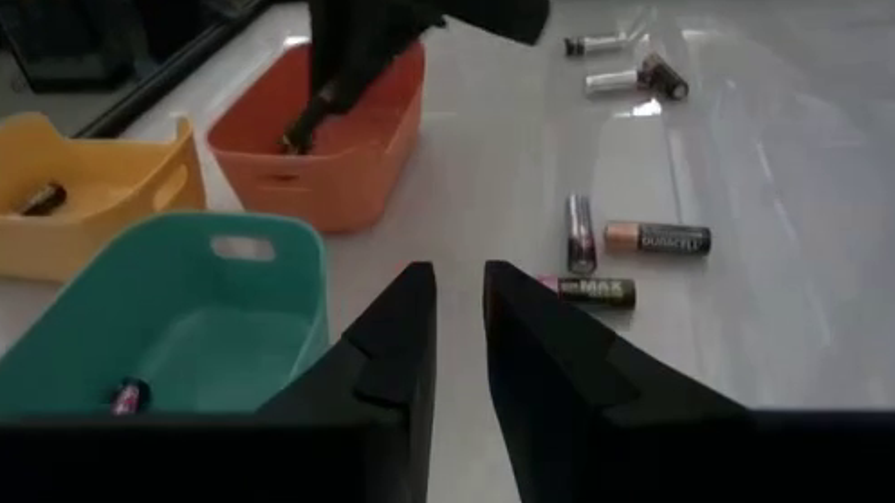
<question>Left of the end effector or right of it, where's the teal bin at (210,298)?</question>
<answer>Left for the teal bin at (210,298).</answer>
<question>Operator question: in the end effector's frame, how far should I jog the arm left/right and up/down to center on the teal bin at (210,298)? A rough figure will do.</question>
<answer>Shift 4 inches to the left and 4 inches down.</answer>
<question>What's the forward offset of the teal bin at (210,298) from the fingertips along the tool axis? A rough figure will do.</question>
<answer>6 inches.</answer>
